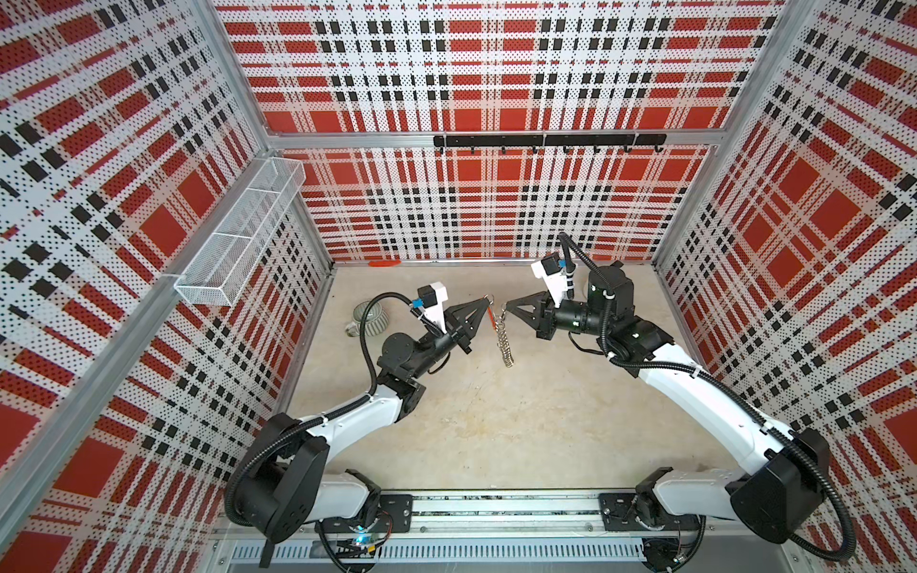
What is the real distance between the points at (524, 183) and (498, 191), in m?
0.080
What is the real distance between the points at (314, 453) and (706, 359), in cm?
106.8
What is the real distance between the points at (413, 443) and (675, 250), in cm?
103.1
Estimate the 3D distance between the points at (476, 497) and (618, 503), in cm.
30.7
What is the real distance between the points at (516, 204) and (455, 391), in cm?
61.2
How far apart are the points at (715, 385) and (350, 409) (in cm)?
52.0
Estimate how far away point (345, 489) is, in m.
0.578
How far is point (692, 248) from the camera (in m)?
1.100
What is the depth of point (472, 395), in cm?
93.0
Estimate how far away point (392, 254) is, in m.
1.284
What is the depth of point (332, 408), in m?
0.522
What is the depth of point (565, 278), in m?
0.622
